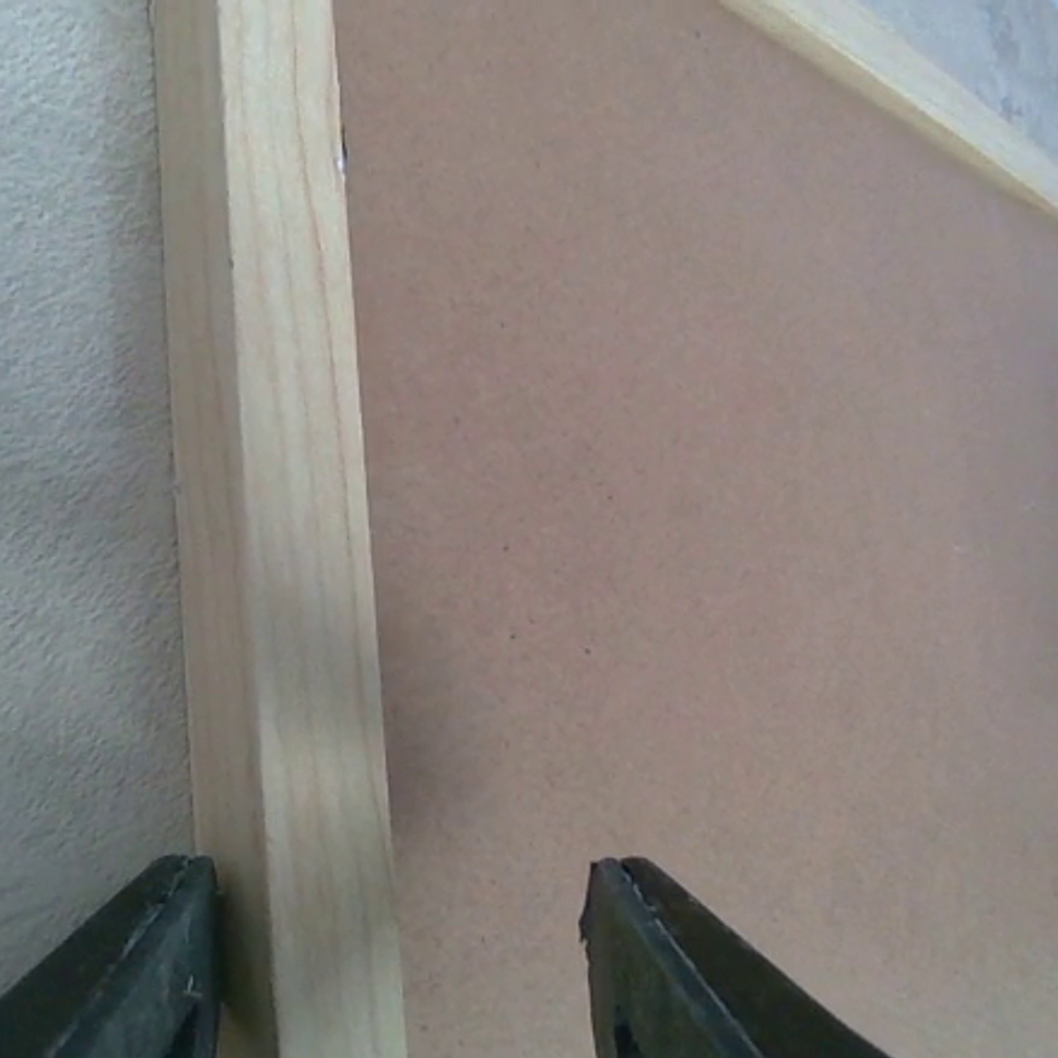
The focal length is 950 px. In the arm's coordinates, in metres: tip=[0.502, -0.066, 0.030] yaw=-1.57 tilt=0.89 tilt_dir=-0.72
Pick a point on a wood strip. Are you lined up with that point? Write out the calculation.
Wood strip: at (292, 818)
Spot straight below the gripper: (393, 913)
Offset right in the image ≈ -0.012 m
Offset up in the image ≈ 0.010 m
Image right, in the arm's axes = (cos(yaw), sin(yaw)) = (cos(-1.57), sin(-1.57)) = (0.001, -1.000)
Image up, in the arm's axes = (-sin(yaw), cos(yaw)) = (1.000, 0.001)
Move = offset right × image right + offset up × image up = -0.012 × (0.001, -1.000) + 0.010 × (1.000, 0.001) = (0.010, 0.012) m
New position = tip + move = (0.502, -0.066) + (0.010, 0.012) = (0.512, -0.054) m
Distance to move = √(0.010² + 0.012²) = 0.016 m
Lined up (within 0.02 m)? 0.016 < 0.02, so yes
